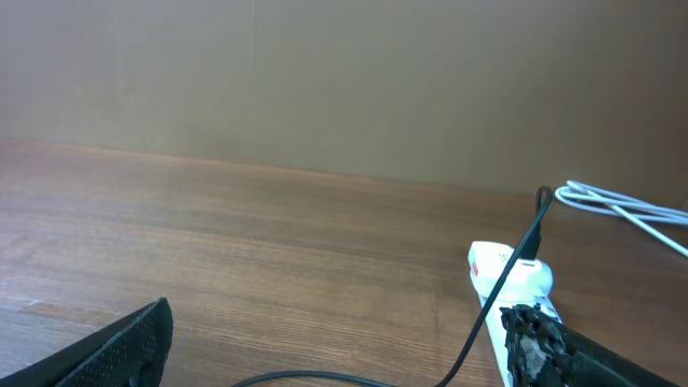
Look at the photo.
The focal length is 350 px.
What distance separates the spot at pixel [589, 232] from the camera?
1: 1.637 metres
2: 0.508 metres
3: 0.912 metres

2

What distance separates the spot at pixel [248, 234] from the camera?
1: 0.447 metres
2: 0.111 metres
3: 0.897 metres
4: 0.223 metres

1

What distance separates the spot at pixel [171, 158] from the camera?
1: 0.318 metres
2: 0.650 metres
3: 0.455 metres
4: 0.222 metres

2

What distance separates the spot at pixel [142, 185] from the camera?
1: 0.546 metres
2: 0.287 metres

1

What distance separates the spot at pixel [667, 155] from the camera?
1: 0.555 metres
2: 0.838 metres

1

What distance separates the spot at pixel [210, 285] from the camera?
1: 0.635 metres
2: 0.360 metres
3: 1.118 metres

2

